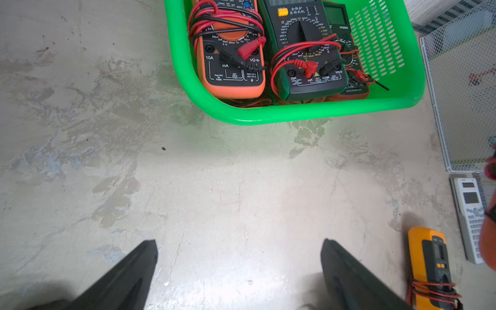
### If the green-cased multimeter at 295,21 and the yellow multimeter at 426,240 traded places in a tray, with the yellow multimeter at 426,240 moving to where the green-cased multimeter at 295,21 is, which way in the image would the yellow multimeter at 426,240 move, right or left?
left

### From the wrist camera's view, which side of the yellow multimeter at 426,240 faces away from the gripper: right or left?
right

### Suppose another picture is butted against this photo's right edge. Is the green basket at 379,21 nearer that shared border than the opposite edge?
yes

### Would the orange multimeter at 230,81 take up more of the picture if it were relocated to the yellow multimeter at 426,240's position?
no

